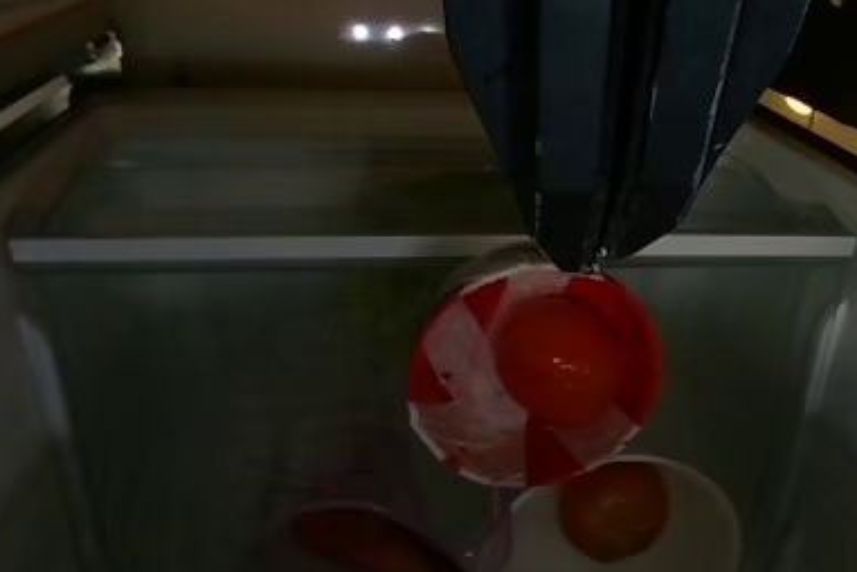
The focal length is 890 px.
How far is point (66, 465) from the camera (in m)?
0.53
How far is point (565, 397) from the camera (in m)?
0.50
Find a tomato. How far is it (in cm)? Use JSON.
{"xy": [610, 507], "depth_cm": 53.7}
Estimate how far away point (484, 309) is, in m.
0.48
